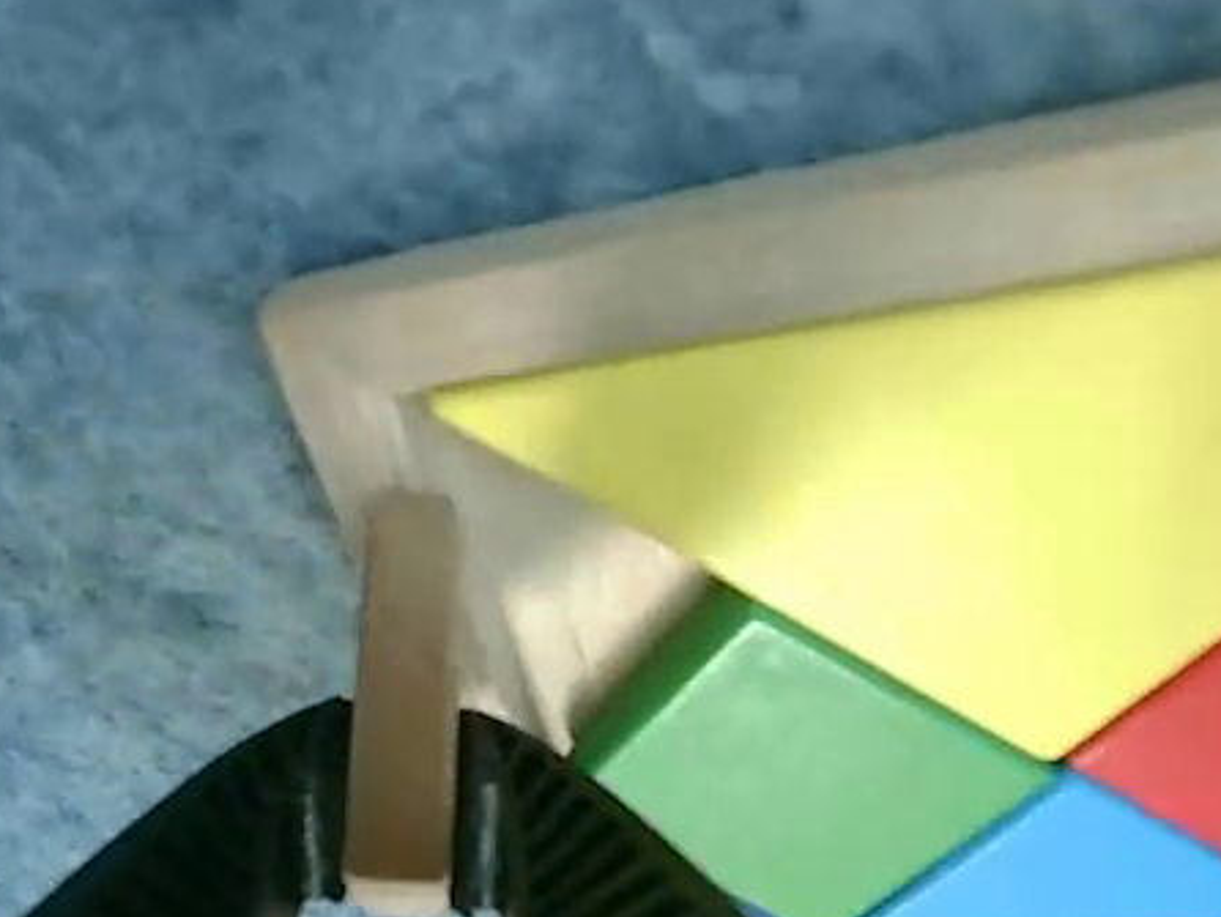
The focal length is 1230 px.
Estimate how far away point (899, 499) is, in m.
0.104
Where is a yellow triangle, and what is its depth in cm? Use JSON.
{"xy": [1025, 499], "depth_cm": 10.2}
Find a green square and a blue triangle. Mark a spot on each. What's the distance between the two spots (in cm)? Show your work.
Green square: pixel (800, 773), depth ≈ 12.4 cm
Blue triangle: pixel (1080, 866), depth ≈ 12.4 cm
Gap in the image plane ≈ 3.0 cm
Depth gap = 12.4 - 12.4 = 0.0 cm
Straight-line distance = √(gap in the image plane² + depth gap²) = √(3.0² + 0.0²) = 3.0 cm
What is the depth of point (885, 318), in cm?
9.5
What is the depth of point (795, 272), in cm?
9.4
